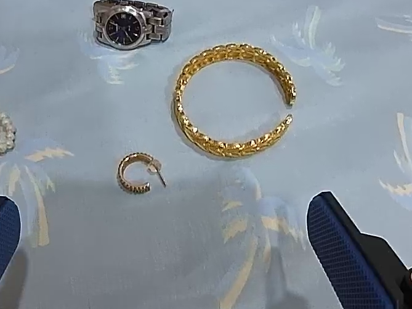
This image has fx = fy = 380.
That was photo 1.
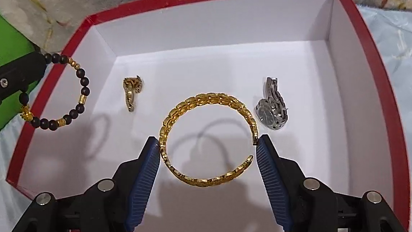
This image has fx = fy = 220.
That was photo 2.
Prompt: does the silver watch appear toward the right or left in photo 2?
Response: right

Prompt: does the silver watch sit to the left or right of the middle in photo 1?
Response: left

